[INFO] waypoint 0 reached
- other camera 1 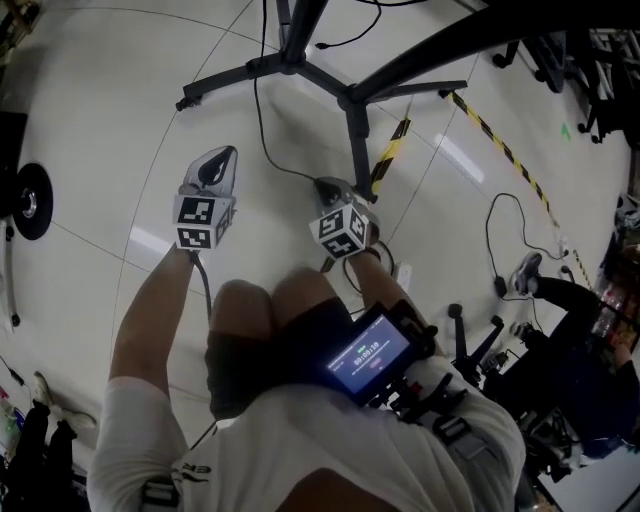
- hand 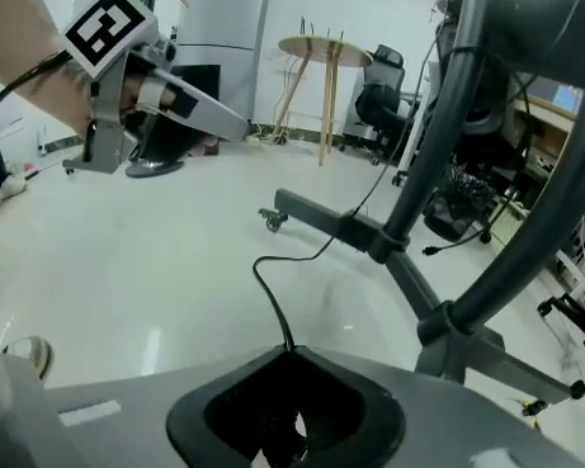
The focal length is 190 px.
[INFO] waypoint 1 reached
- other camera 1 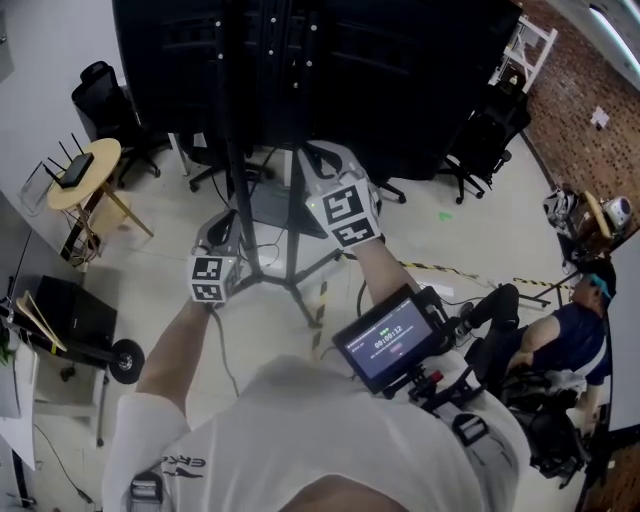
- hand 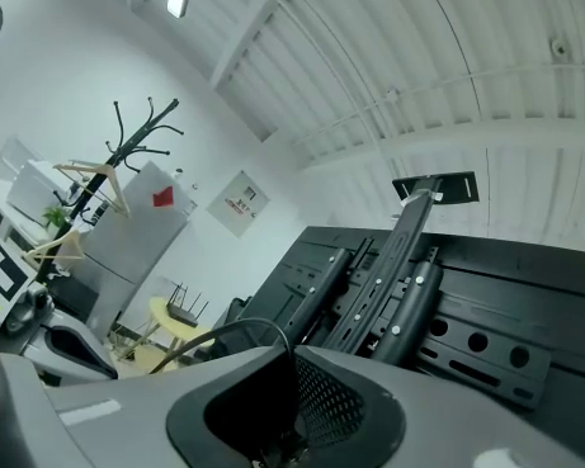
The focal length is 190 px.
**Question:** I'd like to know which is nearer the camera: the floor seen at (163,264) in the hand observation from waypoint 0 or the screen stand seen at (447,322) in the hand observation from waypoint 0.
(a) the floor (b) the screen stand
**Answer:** (b)

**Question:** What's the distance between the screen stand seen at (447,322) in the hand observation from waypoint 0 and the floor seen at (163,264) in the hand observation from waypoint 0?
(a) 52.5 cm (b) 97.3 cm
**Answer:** (a)

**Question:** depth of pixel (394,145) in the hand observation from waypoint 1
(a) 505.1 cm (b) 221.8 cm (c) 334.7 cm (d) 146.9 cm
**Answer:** (d)

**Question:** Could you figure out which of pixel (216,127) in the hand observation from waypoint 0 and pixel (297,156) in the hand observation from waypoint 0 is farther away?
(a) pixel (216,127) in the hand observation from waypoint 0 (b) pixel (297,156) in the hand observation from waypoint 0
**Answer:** (b)

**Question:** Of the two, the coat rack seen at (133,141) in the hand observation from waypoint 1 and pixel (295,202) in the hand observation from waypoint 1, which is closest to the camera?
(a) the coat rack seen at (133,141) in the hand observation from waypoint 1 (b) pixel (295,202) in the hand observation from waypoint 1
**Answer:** (a)

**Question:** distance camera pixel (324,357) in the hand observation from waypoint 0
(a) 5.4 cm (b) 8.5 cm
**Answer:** (b)

